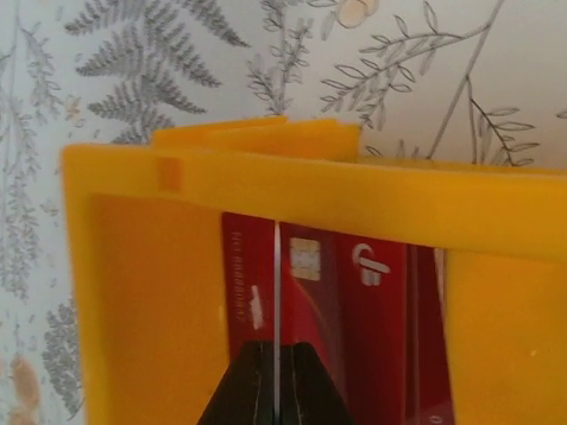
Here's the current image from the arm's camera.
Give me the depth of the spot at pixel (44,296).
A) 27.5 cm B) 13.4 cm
A)
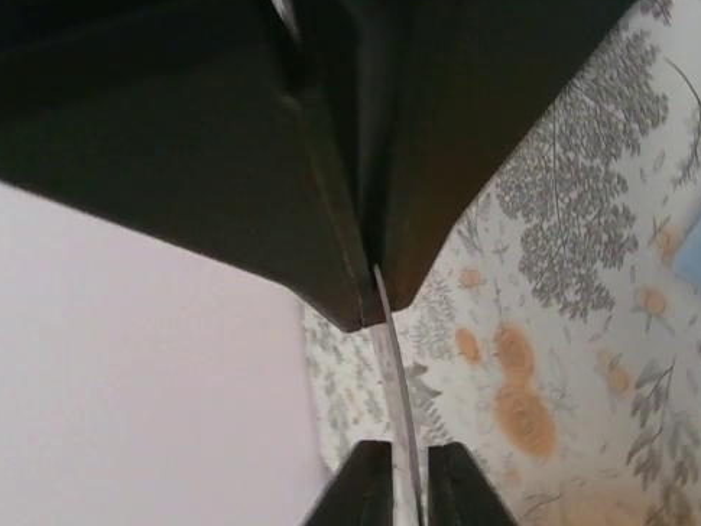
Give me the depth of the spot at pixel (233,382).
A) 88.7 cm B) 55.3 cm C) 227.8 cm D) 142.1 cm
B)
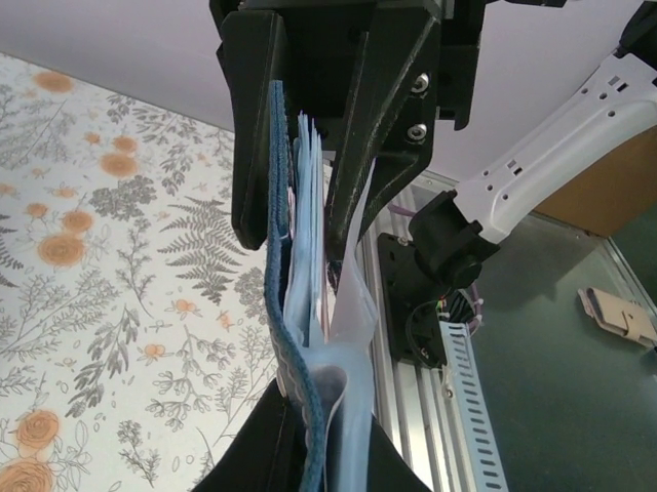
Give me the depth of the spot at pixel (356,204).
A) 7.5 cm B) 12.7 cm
B)
